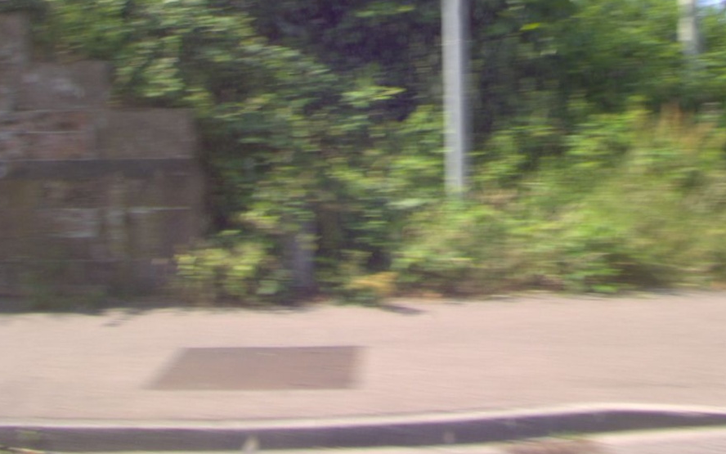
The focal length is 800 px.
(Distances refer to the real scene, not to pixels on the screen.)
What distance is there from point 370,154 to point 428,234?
3.95 ft

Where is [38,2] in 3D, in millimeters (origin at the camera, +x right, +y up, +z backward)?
(-3008, 2003, -7330)

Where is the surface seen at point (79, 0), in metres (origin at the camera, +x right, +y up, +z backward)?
(-2.75, 2.11, -7.65)

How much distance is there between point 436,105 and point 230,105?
2771mm

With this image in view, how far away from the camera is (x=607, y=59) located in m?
10.8

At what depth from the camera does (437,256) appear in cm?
714

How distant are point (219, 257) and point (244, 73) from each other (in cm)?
267

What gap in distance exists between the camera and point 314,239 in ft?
24.4

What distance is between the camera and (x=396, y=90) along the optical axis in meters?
9.39

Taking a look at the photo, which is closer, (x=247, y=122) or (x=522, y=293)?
(x=522, y=293)

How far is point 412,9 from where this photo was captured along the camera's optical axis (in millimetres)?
9740

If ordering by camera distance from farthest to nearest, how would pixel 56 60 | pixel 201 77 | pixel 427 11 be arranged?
pixel 427 11 → pixel 201 77 → pixel 56 60

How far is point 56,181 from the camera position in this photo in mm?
7240

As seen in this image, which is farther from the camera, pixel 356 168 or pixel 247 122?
pixel 356 168

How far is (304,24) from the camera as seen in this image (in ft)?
32.4

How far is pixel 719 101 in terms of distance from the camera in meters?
10.8

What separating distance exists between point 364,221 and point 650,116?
4496 mm

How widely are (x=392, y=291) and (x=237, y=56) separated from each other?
3.15m

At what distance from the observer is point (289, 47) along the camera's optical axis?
376 inches

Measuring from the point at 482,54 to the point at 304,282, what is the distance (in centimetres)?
400

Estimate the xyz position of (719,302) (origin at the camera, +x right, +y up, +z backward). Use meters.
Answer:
(3.09, -0.62, -7.00)

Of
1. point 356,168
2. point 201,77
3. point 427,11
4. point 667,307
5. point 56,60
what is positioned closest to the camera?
point 667,307
